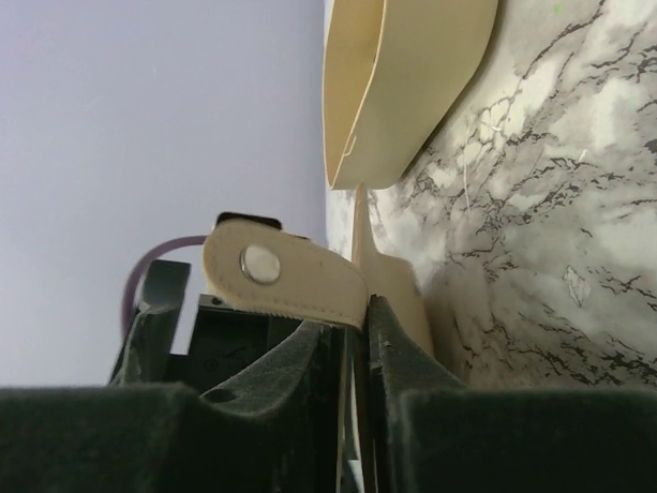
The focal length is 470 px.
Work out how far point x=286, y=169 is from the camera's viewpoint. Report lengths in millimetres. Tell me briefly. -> Looking through the camera, point x=286, y=169 is about 764 mm away.
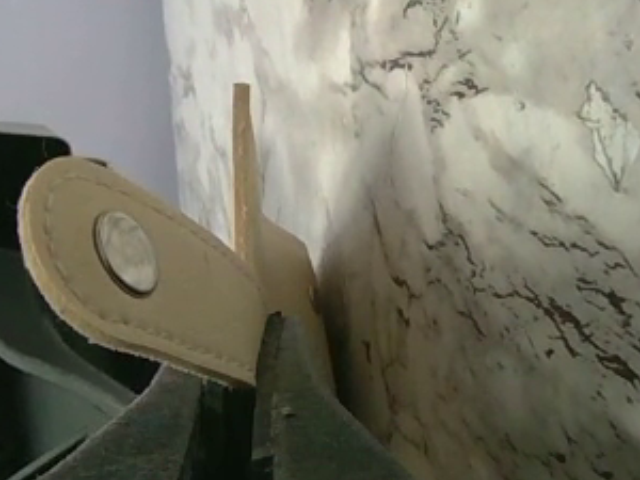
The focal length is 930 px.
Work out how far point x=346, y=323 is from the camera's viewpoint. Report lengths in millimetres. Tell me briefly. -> Looking through the camera, point x=346, y=323 is about 220 mm away.
